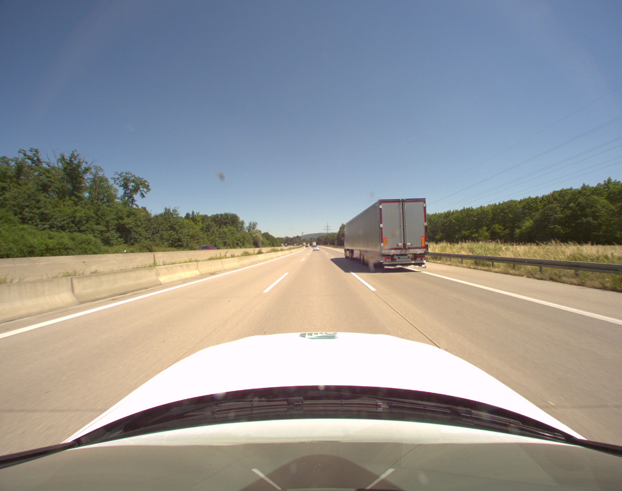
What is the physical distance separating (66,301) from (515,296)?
12322 millimetres

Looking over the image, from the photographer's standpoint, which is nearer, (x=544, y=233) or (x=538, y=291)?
(x=538, y=291)

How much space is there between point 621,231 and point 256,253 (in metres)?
91.2

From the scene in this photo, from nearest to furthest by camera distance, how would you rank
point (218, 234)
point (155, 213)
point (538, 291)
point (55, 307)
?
point (55, 307) < point (538, 291) < point (155, 213) < point (218, 234)

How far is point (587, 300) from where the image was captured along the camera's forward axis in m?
5.69

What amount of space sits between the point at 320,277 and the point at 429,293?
5.03m

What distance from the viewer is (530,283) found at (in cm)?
812

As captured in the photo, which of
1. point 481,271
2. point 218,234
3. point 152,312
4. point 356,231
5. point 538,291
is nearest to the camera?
point 152,312

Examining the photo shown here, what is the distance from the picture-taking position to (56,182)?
190 feet

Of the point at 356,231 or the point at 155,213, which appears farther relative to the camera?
the point at 155,213

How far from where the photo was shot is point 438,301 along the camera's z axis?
19.4 feet

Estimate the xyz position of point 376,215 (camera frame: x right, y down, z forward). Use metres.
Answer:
(3.49, -1.64, 13.33)

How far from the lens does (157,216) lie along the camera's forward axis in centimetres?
5169

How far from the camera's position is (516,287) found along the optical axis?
7534 millimetres

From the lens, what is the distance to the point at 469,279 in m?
9.23

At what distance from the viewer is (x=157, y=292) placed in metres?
8.28

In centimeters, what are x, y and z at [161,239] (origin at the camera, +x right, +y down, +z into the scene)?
(-3352, -103, 5085)

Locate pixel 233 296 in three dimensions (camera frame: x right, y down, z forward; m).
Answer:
(-2.51, 1.59, 7.16)

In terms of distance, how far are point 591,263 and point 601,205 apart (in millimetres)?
92256

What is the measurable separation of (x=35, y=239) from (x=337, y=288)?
124 feet

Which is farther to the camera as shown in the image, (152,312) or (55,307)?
(55,307)

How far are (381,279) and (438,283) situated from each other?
217cm

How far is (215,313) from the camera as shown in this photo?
17.4 feet
